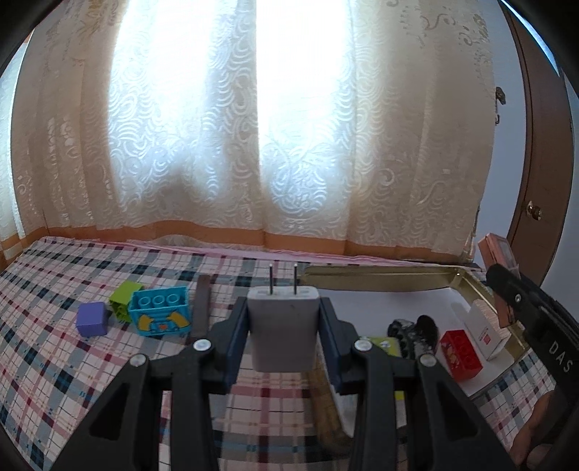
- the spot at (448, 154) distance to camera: 0.282 meters
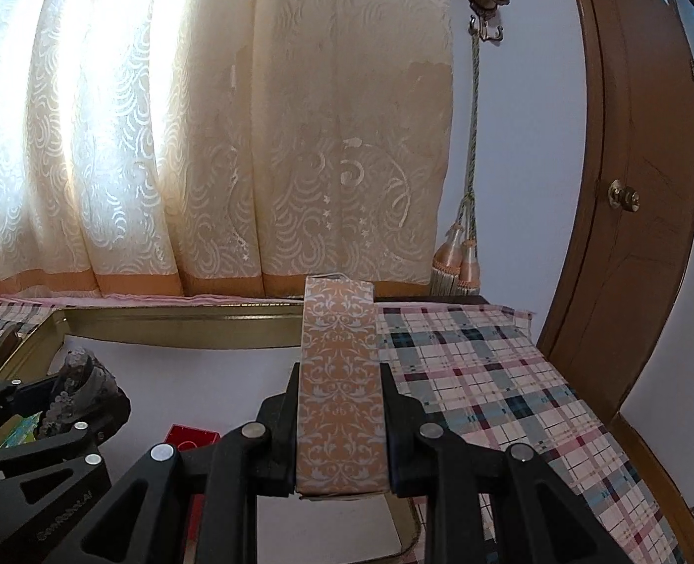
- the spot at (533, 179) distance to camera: 0.398 meters
